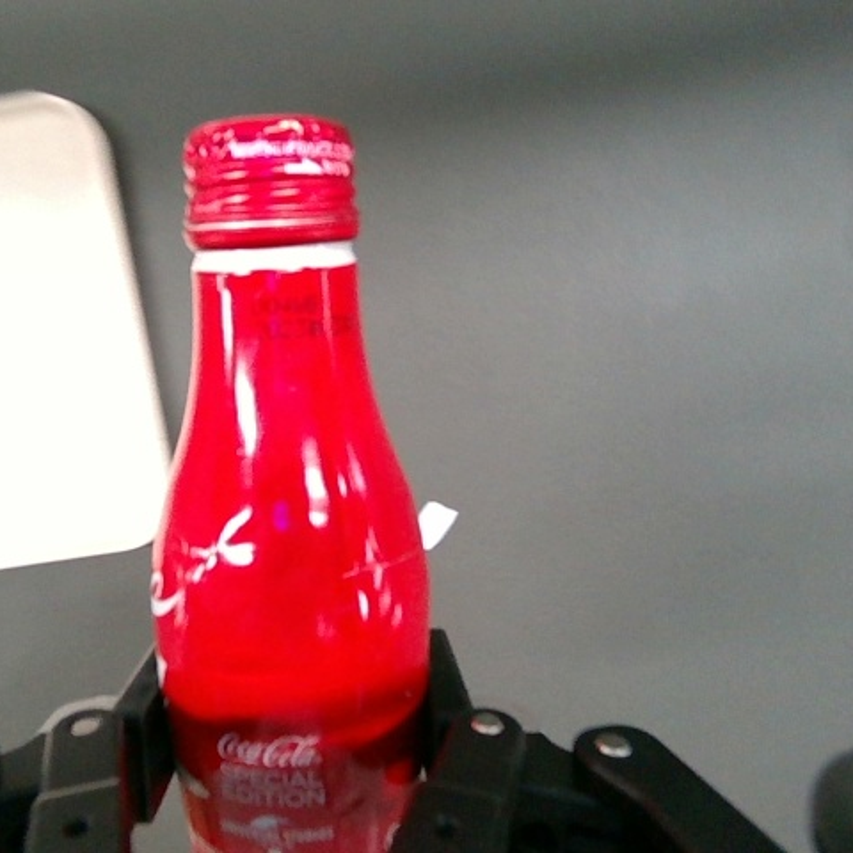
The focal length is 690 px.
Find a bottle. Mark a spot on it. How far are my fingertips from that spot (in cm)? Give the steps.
Where the fingertips would meet: at (295, 662), depth ≈ 15.5 cm
Bottle: at (288, 590), depth ≈ 10.6 cm
Ahead = object depth − fingertip depth = 10.6 − 15.5 = -4.9 cm
Right of the fingertips ≈ 0.2 cm
Down from the fingertips ≈ -2.8 cm
Distance = √(ahead² + right² + down²) = √((-4.9)² + 0.2² + (-2.8)²) = 5.6 cm
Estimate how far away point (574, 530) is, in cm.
42.1
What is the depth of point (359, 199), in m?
0.401
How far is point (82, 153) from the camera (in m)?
0.404
